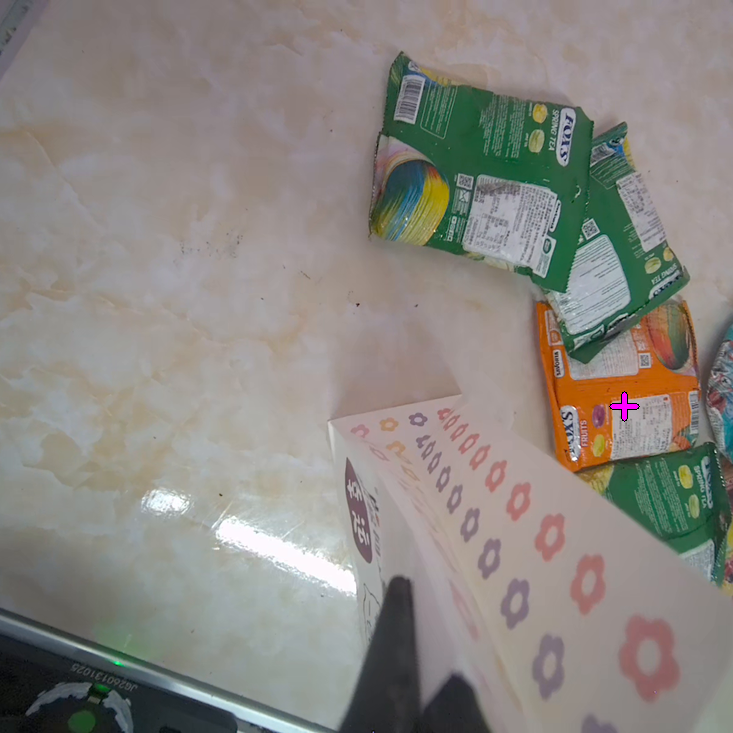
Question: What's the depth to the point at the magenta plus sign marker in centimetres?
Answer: 34.1

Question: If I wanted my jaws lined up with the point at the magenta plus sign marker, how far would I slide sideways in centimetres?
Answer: 18.3 to the right

